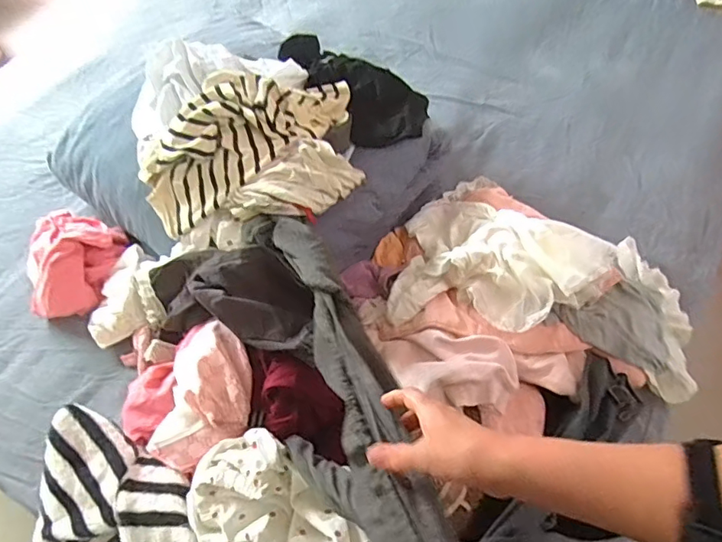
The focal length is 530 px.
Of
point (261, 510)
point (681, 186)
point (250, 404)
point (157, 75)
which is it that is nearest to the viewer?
point (261, 510)

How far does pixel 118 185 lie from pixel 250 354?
1.553 ft

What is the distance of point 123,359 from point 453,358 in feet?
2.051

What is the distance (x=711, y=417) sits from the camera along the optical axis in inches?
65.65

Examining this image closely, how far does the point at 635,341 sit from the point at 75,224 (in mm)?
1119

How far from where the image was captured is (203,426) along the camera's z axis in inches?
32.52

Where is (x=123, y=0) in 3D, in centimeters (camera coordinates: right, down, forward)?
(-106.4, -121.2, 235.9)

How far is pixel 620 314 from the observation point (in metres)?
0.922

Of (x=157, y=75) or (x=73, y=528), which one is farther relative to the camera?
(x=157, y=75)

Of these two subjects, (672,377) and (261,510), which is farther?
(672,377)

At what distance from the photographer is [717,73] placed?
52.04 inches

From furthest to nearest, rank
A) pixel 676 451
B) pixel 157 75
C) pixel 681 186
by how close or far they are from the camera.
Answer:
pixel 681 186 > pixel 157 75 > pixel 676 451

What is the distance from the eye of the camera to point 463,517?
0.752m

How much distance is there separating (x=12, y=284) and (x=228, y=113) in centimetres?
65.2

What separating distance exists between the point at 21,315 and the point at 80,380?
0.762 ft

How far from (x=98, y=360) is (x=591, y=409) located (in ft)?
2.962

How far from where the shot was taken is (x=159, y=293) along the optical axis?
3.292 feet

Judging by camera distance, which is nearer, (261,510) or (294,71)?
(261,510)

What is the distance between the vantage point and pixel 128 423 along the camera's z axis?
0.917 metres

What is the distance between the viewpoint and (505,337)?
897 millimetres

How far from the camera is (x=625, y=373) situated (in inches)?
36.09

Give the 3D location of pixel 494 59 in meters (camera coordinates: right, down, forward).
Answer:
(0.355, -0.562, 1.398)

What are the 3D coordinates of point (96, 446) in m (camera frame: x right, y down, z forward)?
(-0.417, 0.277, 0.831)
